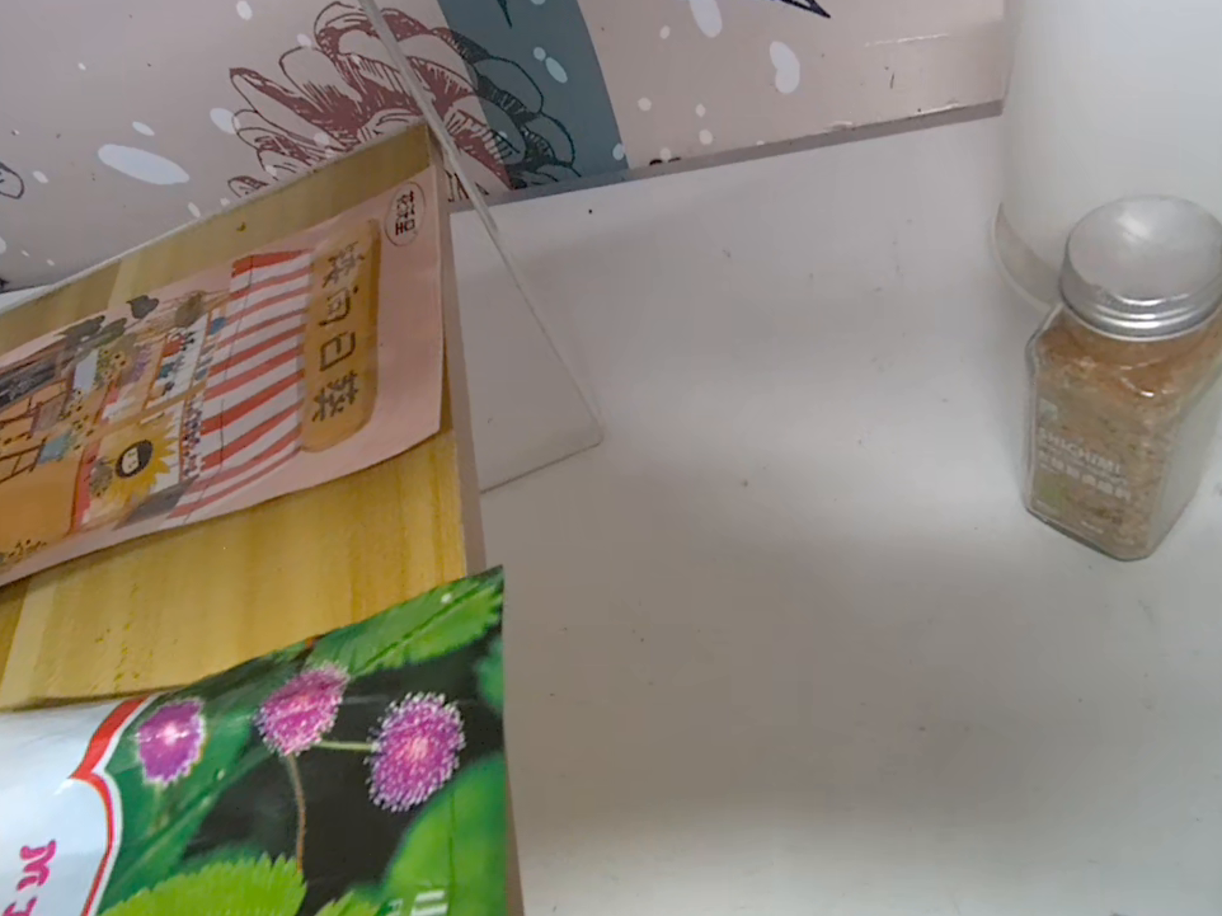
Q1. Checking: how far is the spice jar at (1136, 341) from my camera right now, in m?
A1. 0.237 m

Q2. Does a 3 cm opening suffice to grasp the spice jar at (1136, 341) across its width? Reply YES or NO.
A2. NO

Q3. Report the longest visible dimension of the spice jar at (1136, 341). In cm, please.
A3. 11.3 cm

